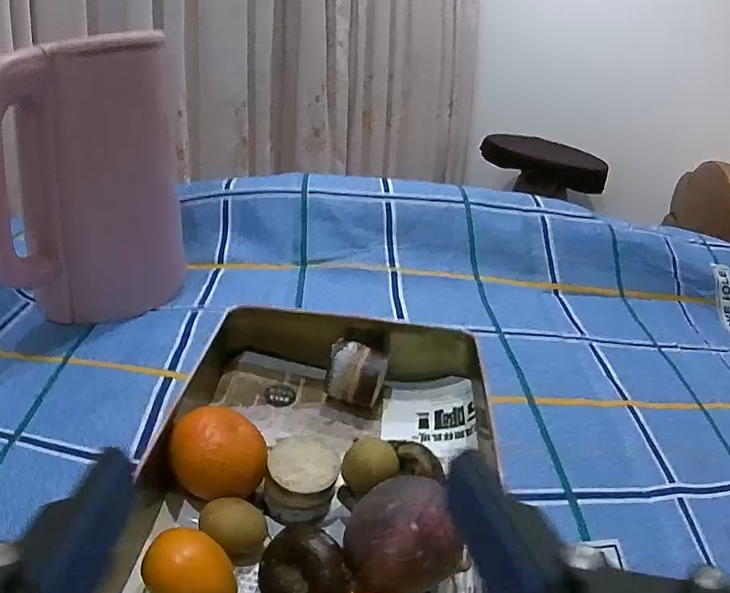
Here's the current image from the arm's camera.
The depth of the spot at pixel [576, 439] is 27 centimetres.
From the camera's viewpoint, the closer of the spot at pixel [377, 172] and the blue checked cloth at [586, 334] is the blue checked cloth at [586, 334].
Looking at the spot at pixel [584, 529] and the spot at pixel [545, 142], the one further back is the spot at pixel [545, 142].
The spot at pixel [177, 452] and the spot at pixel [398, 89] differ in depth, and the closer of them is the spot at pixel [177, 452].
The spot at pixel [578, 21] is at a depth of 212 centimetres.
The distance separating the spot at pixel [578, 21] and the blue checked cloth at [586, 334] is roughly 247 centimetres.
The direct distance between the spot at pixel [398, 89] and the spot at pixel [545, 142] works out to 89 centimetres.
